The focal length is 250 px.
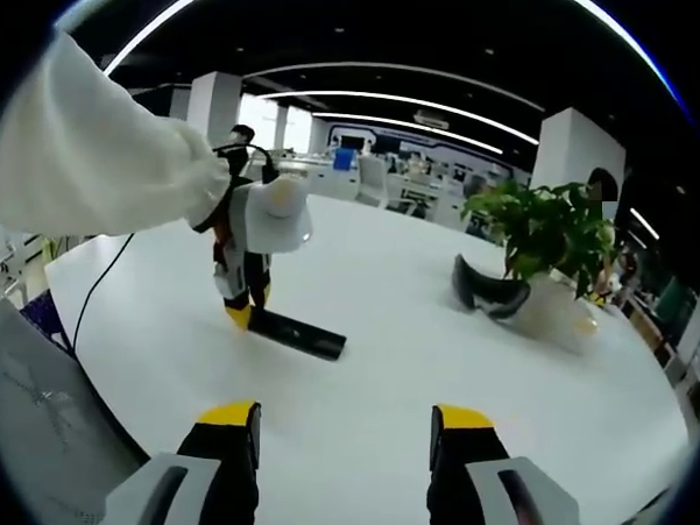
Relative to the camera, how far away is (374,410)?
0.737 ft

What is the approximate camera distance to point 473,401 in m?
0.24

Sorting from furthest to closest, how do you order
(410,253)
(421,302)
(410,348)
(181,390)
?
(410,253) → (421,302) → (410,348) → (181,390)

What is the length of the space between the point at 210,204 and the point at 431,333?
34.6 centimetres

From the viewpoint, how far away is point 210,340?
0.27 m

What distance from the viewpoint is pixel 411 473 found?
158 mm

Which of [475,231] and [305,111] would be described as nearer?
[475,231]

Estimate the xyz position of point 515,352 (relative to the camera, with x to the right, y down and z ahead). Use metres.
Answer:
(0.291, 0.148, 0.337)

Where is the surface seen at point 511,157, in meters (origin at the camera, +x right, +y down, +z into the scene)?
(3.460, -2.346, 4.095)

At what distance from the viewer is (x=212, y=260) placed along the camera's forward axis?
45.7 centimetres

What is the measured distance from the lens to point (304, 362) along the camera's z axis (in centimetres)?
27.2

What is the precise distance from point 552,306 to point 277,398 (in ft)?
1.66

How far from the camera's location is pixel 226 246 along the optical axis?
0.23 metres

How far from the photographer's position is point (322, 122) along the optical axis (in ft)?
16.09

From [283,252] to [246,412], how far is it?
165 mm

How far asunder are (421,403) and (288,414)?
14.8 centimetres

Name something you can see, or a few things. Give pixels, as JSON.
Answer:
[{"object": "long ceiling strips", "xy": [412, 101]}]

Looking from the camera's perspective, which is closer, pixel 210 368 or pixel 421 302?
pixel 210 368
